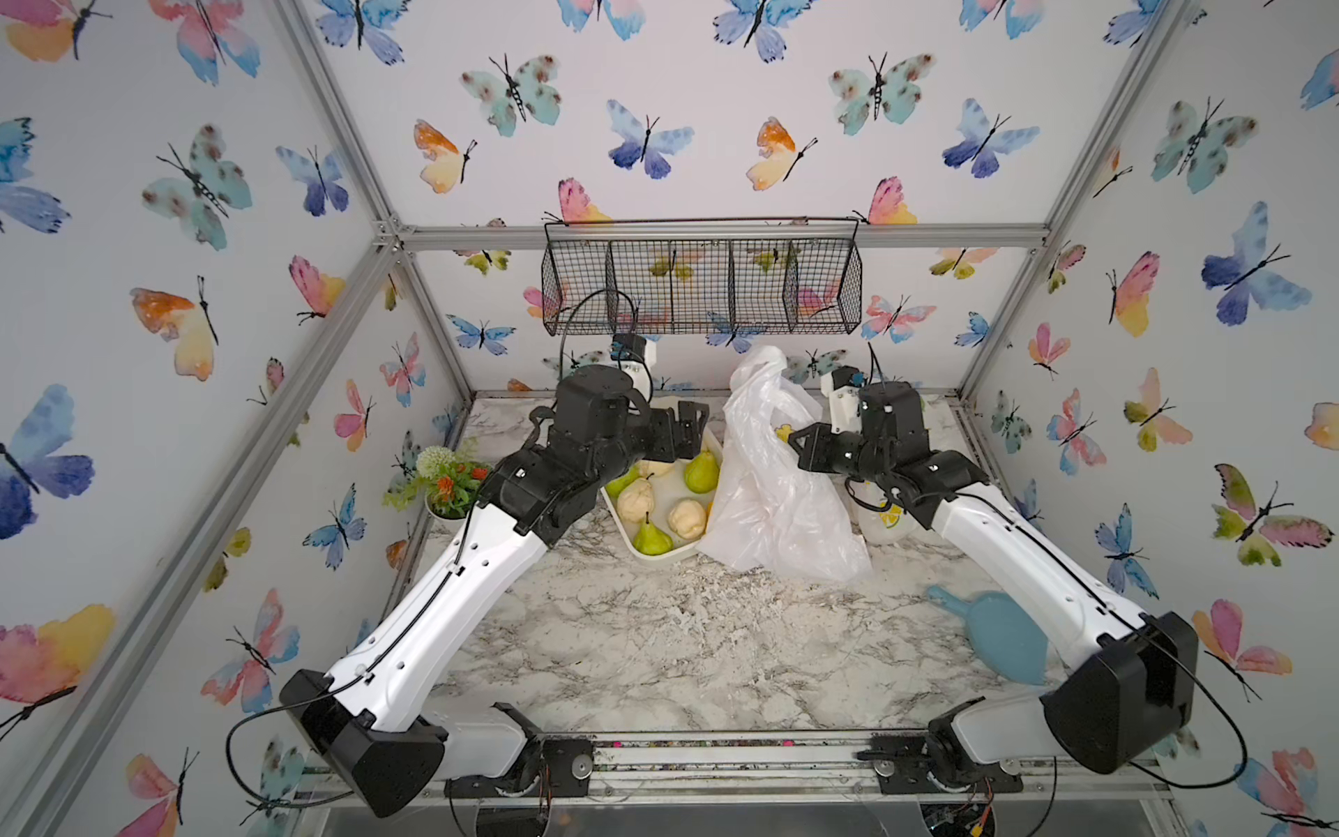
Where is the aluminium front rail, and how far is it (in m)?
(683, 766), 0.766 m
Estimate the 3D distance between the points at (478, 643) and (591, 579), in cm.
20.6
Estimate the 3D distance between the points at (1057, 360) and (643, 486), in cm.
80.5
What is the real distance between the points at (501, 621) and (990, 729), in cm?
72.7
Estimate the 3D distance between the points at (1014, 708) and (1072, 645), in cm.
15.3
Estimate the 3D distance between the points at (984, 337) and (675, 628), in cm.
89.9
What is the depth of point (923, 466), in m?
0.574
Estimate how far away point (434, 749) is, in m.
0.438
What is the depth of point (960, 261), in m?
1.019
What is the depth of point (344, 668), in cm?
39.8
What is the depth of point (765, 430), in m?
0.773
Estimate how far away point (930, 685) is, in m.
0.831
